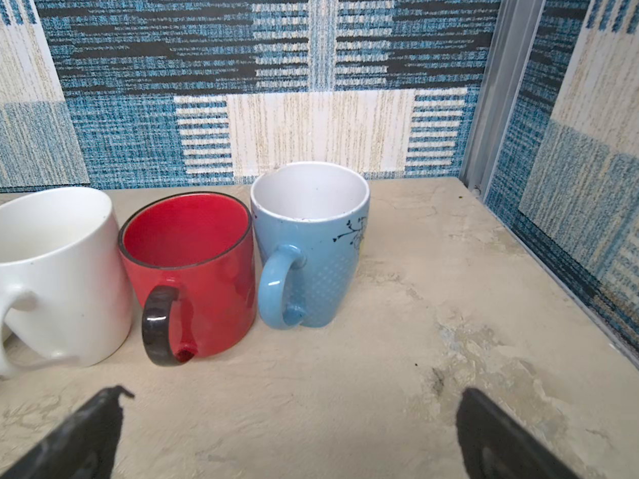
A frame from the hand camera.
Where does the blue mug at pixel <315, 243> sit laterally compared with the fingertips?
Right 1.8 centimetres
Tell me whether the red mug at pixel <194, 276> is left or right of the end effector.
Left
So how far away from us is the blue mug at pixel <315, 243> in this picture?
21.0 centimetres
The red mug at pixel <194, 276>: how far in front of the fingers, along the direction the hand points?
10.5 centimetres
